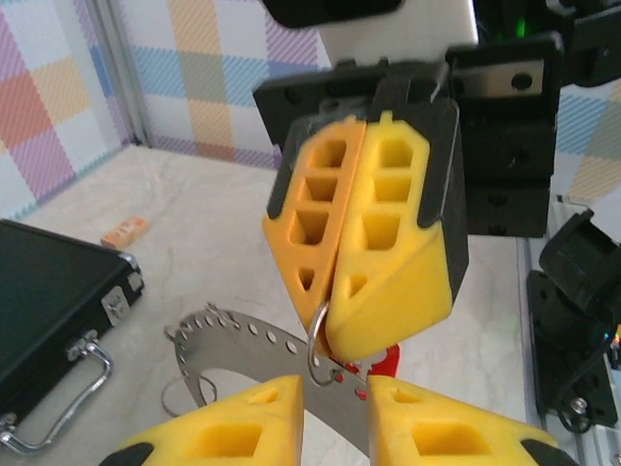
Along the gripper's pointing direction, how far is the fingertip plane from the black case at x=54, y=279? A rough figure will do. Around 12 in.
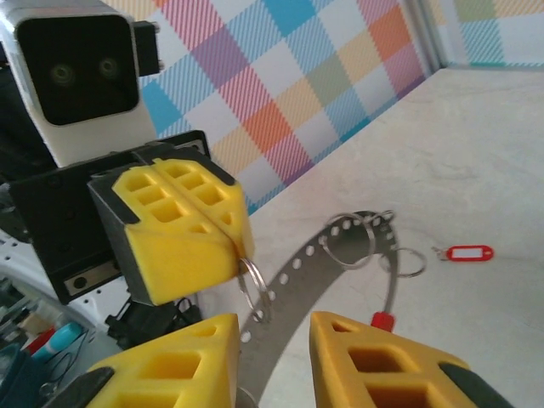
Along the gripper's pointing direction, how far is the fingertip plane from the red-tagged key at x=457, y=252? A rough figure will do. Around 10 in.
